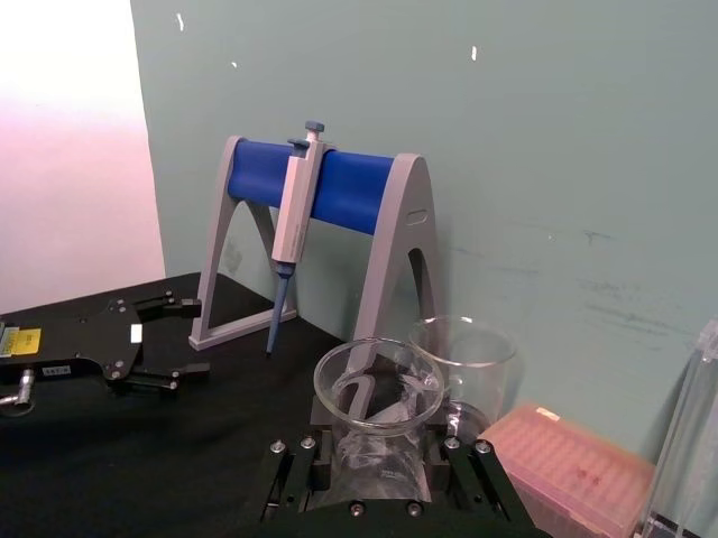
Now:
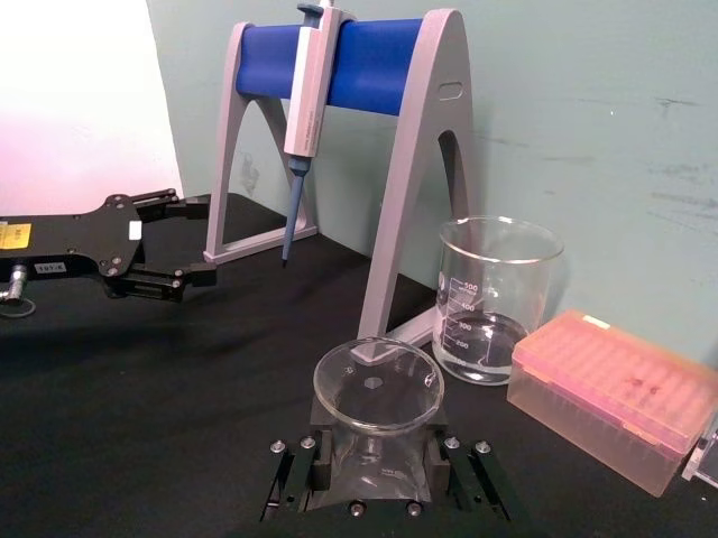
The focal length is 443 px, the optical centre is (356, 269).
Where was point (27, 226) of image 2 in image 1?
[37, 332]
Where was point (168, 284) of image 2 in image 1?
[166, 385]
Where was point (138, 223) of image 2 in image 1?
[139, 326]
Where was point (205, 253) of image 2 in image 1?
[191, 339]
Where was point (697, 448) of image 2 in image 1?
[636, 534]
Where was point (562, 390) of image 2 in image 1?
[519, 481]
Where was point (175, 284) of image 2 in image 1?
[172, 385]
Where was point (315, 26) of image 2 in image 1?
[302, 156]
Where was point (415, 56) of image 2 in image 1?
[387, 190]
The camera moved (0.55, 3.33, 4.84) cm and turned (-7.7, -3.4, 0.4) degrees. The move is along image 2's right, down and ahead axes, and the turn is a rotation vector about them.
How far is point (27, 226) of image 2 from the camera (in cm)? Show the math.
In image 1: (37, 332)
Lens distortion: small
Corrected for the turn = (37, 332) rotated by (7.7, 3.4, -0.4) degrees = (78, 273)
Shift in x = 78 - 27 = 51 px
Pixels from centre = 78 - 356 = -278 px
Depth = (focal length * move right - pixels from centre * move ahead) / shift = (443 * 0.55 - (-278) * 4.84) / 51 = (243.65 - (-1345.52)) / 51 = 1589.17 / 51 = 31.2 cm
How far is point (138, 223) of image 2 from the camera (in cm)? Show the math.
In image 1: (139, 326)
Lens distortion: small
Corrected for the turn = (139, 326) rotated by (7.7, 3.4, -0.4) degrees = (173, 267)
Shift in y = 267 - 223 = 44 px
Pixels from centre = 267 - 269 = -2 px
Depth = (focal length * move down - pixels from centre * move ahead) / shift = (443 * 3.33 - (-2) * 4.84) / 44 = (1475.19 - (-9.68)) / 44 = 1484.87 / 44 = 33.7 cm
